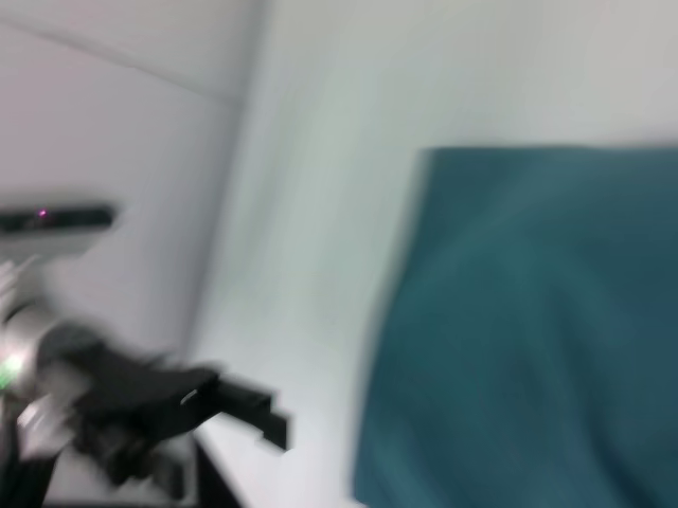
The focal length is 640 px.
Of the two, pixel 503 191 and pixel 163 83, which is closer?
pixel 503 191

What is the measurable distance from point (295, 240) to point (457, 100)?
282 mm

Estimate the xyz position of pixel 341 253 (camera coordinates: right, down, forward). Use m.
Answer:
(-0.003, -0.004, 0.591)

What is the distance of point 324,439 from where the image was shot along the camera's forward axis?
51.3 cm

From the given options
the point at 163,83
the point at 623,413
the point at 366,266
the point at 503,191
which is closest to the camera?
the point at 623,413

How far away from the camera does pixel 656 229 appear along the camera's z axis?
0.302 m

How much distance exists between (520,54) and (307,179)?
336mm

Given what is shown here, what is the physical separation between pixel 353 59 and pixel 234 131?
337mm

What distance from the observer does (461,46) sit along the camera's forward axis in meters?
0.491

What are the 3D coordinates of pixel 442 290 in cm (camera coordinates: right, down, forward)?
(6.5, 2.2, 43.0)

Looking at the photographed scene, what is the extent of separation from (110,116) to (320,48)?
32.9 centimetres

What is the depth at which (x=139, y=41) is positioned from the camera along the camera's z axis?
894 mm

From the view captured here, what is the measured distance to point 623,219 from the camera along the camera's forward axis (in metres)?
0.320

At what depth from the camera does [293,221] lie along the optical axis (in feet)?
2.362

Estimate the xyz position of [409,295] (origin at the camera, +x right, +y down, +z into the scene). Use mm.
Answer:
(47, 27, 462)

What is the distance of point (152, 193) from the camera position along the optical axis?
37.62 inches

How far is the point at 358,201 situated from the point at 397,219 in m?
0.088

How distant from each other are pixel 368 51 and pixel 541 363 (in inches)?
16.73

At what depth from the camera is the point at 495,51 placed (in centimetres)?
45.0

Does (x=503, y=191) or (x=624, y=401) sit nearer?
(x=624, y=401)

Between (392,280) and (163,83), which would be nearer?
(392,280)

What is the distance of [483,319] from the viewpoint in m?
0.388

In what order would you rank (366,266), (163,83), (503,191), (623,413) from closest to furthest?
(623,413)
(503,191)
(366,266)
(163,83)
